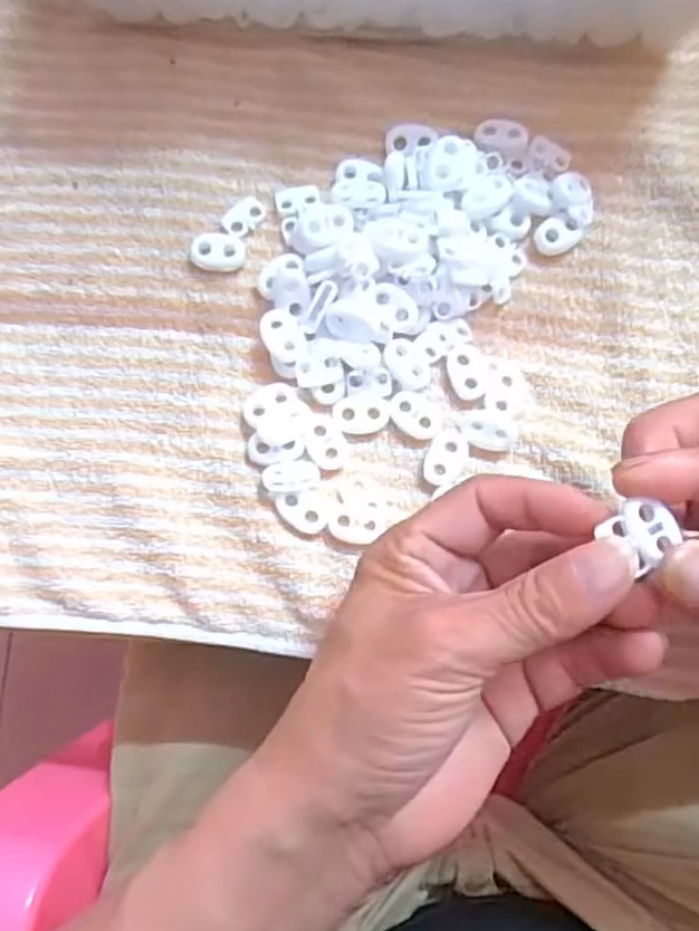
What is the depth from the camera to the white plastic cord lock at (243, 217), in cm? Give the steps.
Edges: (227, 233), (260, 201)
Physical span across the view ≈ 1.9 cm
Span in pixels = sqrt((260 - 227)^2 + (233 - 201)^2) = 46 px
Focal length ≈ 740 px
Depth = focal length * physical span / span in pixels = 740 * 1.9 / 46 = 30.6 cm
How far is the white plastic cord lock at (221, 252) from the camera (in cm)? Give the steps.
Edges: (189, 252), (246, 252)
Physical span across the view ≈ 2.4 cm
Span in pixels = 246 - 189 = 57 px
Depth = focal length * physical span / span in pixels = 740 * 2.4 / 57 = 31.2 cm
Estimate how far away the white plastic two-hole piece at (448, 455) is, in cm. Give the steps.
Edges: (446, 429), (446, 484)
Physical span across the view ≈ 2.2 cm
Span in pixels = 484 - 429 = 55 px
Depth = focal length * physical span / span in pixels = 740 * 2.2 / 55 = 29.6 cm
